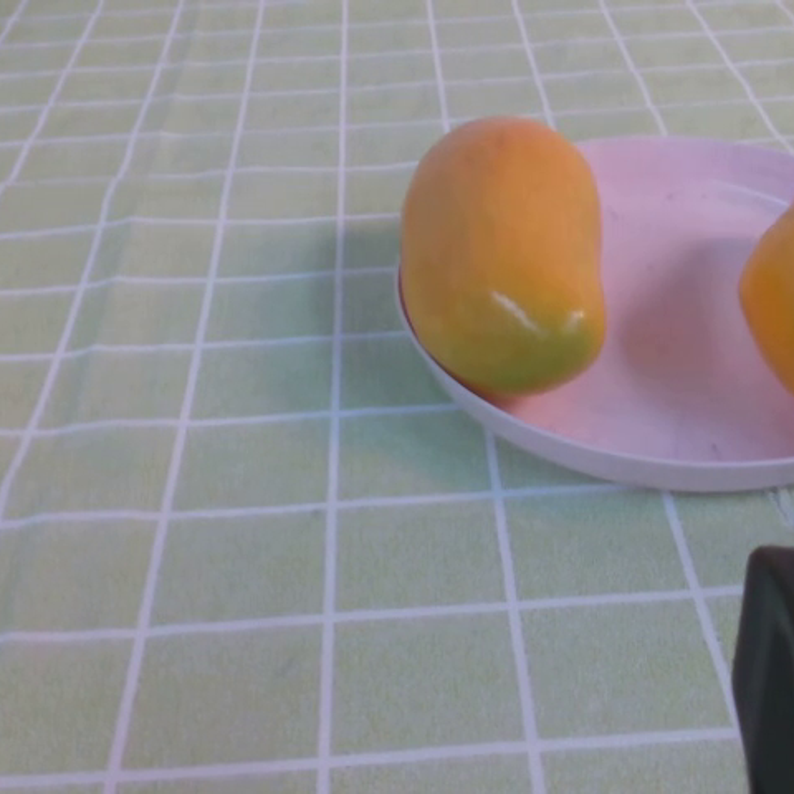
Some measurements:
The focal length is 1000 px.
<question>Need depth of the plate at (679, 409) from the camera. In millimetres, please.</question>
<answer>~314 millimetres</answer>
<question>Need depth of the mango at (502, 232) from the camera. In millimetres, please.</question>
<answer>~288 millimetres</answer>
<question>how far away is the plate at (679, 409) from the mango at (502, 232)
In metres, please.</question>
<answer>~0.080 metres</answer>
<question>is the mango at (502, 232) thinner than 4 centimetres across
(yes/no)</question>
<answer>no</answer>
